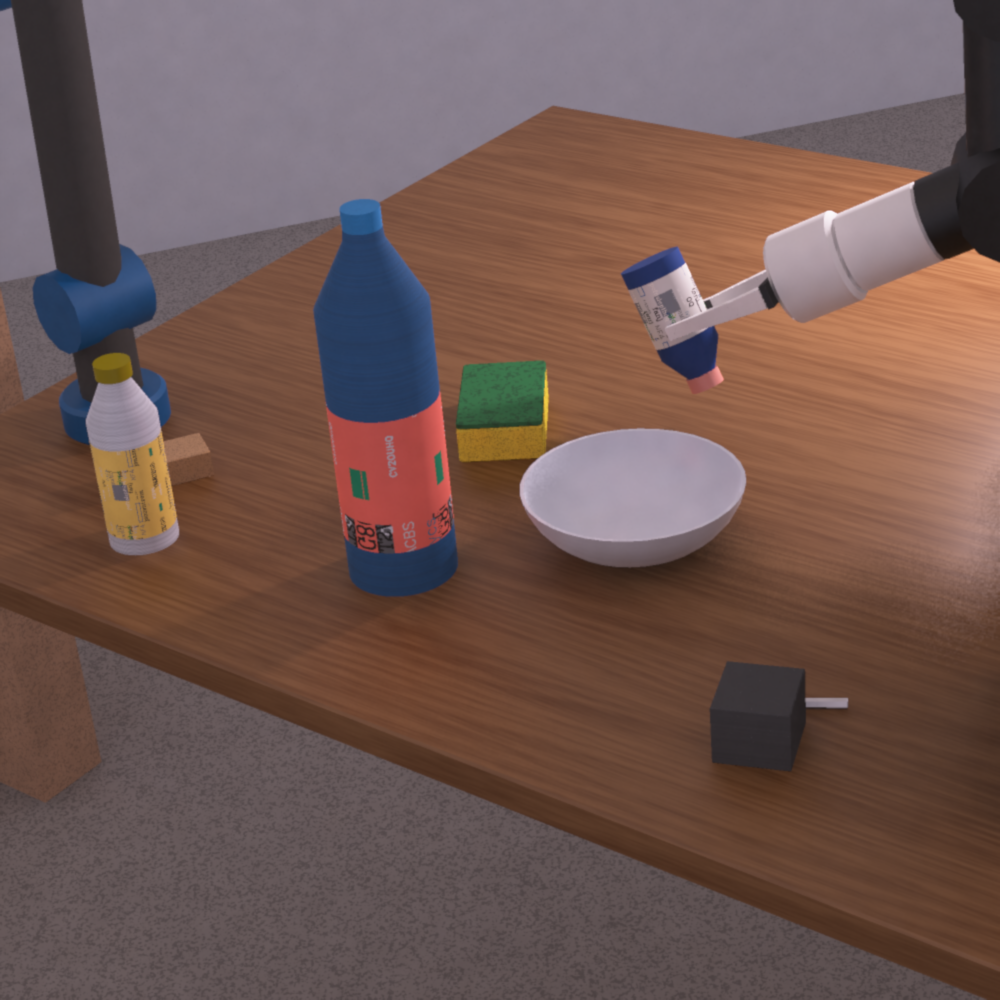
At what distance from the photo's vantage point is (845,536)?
176.1cm

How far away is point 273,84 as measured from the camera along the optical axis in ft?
15.316

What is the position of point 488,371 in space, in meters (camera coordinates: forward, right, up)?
(1.979, -0.010, 0.115)

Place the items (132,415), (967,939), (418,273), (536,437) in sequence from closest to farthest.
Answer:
(967,939) < (132,415) < (536,437) < (418,273)

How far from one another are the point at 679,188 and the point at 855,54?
2.797 m

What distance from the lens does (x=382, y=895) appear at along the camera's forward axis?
2857 mm

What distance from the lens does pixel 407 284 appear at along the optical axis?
163.6cm

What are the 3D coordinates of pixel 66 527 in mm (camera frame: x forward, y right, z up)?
(1876, -367, -23)

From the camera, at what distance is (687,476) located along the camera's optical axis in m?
1.818

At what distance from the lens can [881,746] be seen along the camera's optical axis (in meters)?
1.520

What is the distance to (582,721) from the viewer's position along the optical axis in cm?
157.4

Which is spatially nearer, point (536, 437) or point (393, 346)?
point (393, 346)

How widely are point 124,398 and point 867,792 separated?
677mm

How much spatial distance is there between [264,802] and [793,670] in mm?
1638

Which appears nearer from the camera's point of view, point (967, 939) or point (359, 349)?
point (967, 939)

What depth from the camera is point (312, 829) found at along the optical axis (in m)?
2.988

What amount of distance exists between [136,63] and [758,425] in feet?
9.591
